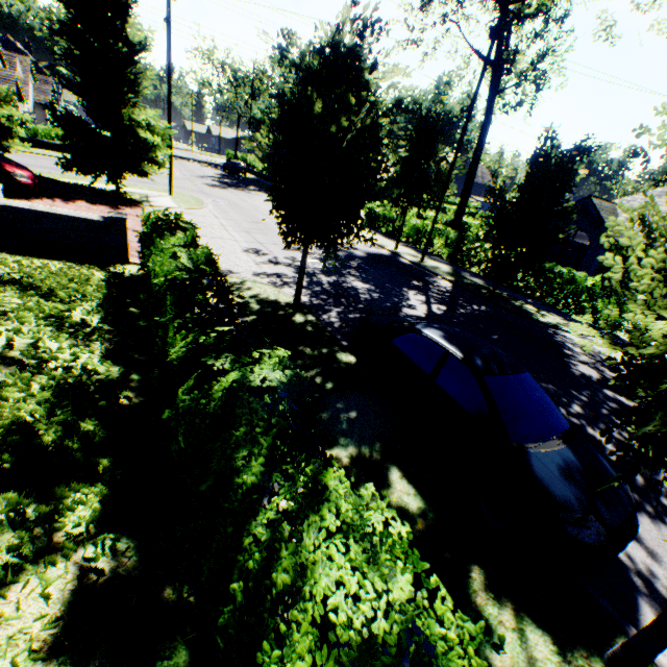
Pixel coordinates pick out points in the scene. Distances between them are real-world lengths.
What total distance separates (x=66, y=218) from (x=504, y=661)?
11.6 m

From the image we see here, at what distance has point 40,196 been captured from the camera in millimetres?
12617

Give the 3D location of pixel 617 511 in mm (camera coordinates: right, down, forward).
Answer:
(3326, 2081, 3906)

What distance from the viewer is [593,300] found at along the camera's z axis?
19.2m

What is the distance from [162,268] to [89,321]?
1703mm

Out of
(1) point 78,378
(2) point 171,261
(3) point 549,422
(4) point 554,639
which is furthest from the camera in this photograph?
(2) point 171,261

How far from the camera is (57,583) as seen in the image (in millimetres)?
2379

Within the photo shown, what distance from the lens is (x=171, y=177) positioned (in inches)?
802

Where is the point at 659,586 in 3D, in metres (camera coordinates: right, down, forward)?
(4.11, 3.19, 4.21)

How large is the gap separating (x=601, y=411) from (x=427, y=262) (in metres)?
12.4

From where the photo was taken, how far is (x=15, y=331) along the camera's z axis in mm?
4566

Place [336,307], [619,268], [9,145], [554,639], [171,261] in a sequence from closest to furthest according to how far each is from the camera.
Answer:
[619,268], [554,639], [171,261], [336,307], [9,145]

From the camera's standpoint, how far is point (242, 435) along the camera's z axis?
2732 mm

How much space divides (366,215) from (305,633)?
27185 mm

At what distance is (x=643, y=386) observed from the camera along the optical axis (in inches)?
107

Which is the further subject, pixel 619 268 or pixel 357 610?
pixel 619 268

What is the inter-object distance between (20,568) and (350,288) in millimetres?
10724

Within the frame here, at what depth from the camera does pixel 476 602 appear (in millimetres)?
3496

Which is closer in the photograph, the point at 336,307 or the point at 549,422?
the point at 549,422

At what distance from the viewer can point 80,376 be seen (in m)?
4.41

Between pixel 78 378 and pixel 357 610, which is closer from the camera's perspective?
pixel 357 610

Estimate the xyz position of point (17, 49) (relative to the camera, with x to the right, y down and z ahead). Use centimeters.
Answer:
(-5021, -4508, 5294)

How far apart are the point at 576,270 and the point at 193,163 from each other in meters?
49.3
